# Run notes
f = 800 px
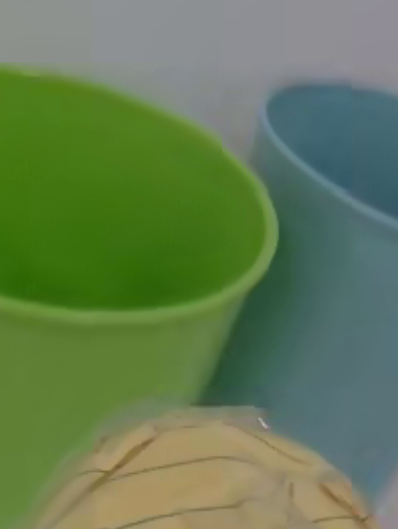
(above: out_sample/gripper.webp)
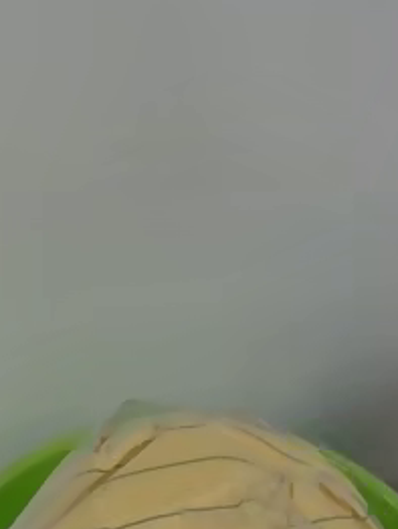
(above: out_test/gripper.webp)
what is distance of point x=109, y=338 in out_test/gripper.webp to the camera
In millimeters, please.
349
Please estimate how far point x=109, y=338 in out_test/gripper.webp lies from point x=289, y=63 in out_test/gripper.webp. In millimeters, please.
137
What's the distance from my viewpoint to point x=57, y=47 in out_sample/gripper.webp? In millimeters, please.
441
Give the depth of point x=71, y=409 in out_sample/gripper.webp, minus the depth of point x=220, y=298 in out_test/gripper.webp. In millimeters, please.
-112
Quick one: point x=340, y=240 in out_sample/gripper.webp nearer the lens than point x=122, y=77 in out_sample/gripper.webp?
yes
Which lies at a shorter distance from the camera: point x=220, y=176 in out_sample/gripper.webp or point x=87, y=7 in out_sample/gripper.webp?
point x=220, y=176 in out_sample/gripper.webp
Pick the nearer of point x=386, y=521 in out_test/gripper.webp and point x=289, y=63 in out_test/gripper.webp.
point x=386, y=521 in out_test/gripper.webp
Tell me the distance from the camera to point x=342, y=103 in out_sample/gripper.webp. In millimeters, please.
455
